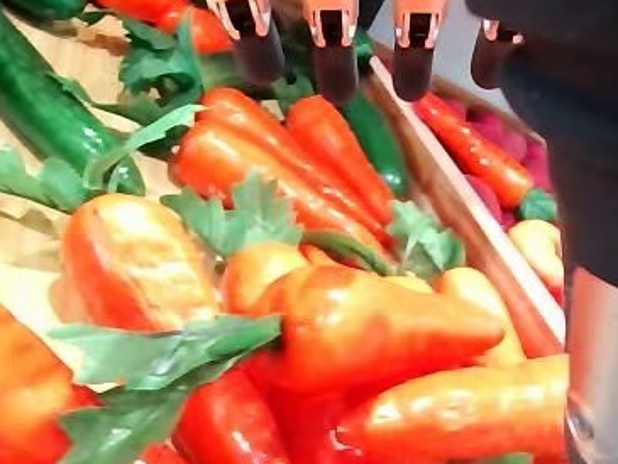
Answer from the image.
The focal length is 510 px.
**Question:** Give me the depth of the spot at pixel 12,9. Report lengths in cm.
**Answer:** 40.5cm

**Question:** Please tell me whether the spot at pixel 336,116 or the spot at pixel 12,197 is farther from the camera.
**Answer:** the spot at pixel 336,116

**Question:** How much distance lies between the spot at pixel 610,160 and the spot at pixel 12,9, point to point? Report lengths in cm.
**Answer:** 45.1cm

